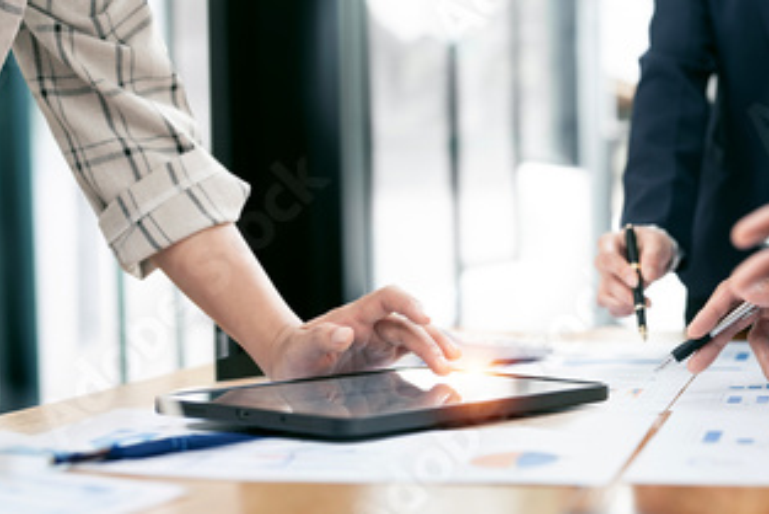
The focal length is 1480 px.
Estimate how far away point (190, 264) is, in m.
1.014
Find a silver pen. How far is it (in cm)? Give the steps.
Location: (711, 335)
Edge pixels: (657, 370), (755, 306)
Span in pixels = sqrt((755 - 657)^2 + (370 - 306)^2) = 117 px
Physical span ≈ 7.9 cm
Distance from the camera = focal length * physical span / span in pixels = 1480 * 7.9 / 117 = 99.9 cm
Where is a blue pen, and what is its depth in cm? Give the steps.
Location: (153, 448)
Edge pixels: (55, 461), (256, 436)
Span in pixels = sqrt((256 - 55)^2 + (461 - 436)^2) = 203 px
Physical span ≈ 10.7 cm
Distance from the camera = focal length * physical span / span in pixels = 1480 * 10.7 / 203 = 78.0 cm
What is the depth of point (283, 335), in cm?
101.7
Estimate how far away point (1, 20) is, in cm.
89.9
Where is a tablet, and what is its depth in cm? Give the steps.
Location: (379, 402)
Edge pixels: (158, 411), (605, 392)
Span in pixels = sqrt((605 - 158)^2 + (411 - 392)^2) = 447 px
Physical span ≈ 25.7 cm
Distance from the camera = focal length * physical span / span in pixels = 1480 * 25.7 / 447 = 85.1 cm
